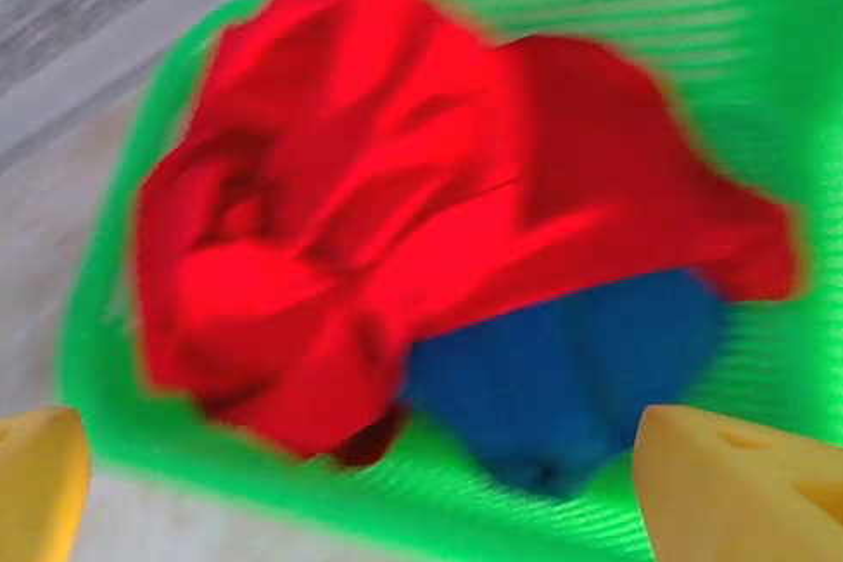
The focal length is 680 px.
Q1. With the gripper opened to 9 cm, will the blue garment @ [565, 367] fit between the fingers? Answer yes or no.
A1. Yes.

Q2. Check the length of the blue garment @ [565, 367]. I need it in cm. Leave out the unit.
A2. 11.3

